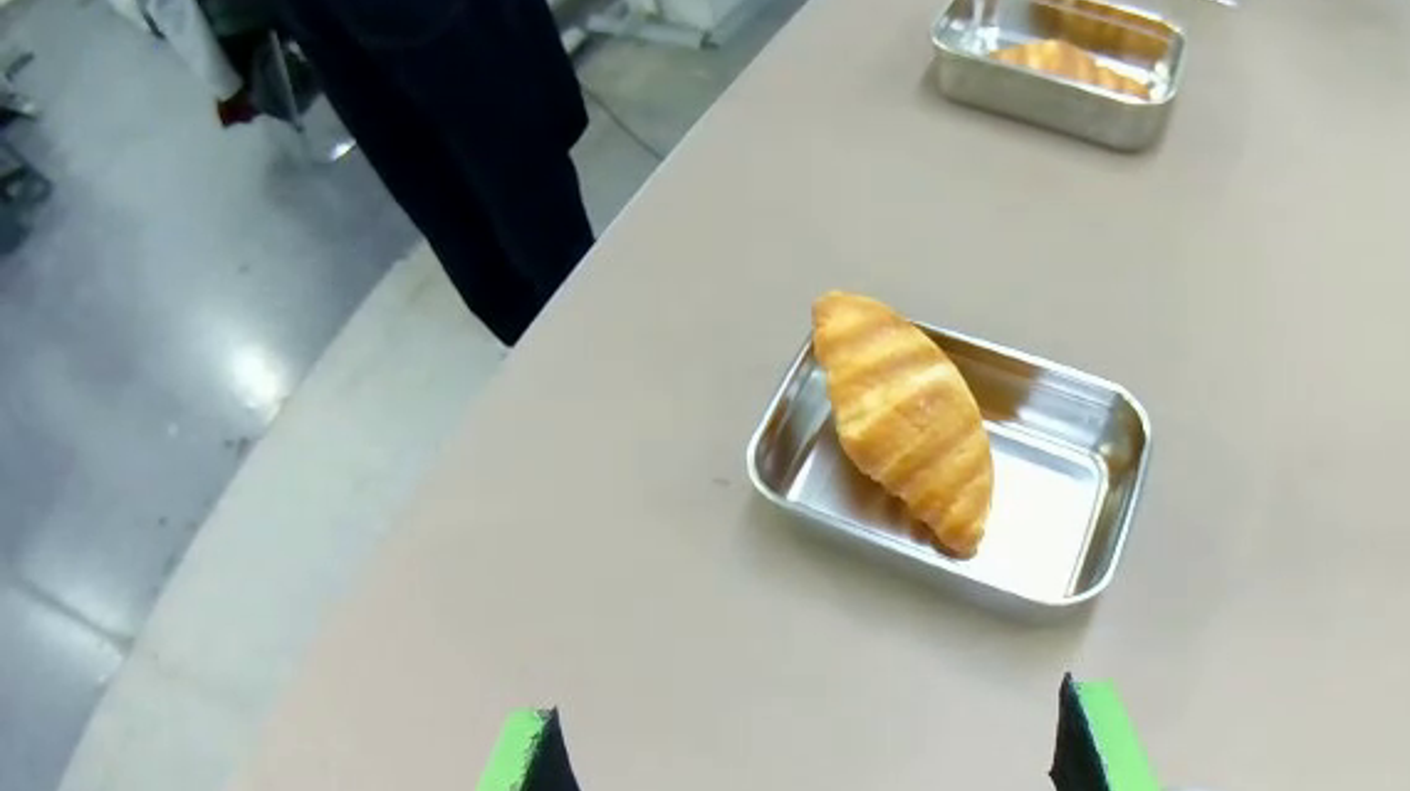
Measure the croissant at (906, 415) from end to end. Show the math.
Actual size ≈ 12.6 cm
Endpoints: (815, 323), (991, 500)
Size in pixels = √((991 − 815)² + (500 − 323)²) = 250 px
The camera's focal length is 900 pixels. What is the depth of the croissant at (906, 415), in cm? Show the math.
Distance = focal length × actual size / size in pixels = 900 × 12.6 / 250 = 45.4 cm
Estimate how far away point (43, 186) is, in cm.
231.3
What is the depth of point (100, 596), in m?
1.517
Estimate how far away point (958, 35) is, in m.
0.648
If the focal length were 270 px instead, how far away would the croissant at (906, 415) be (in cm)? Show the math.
Distance = focal length × actual size / size in pixels = 270 × 12.6 / 250 = 13.6 cm
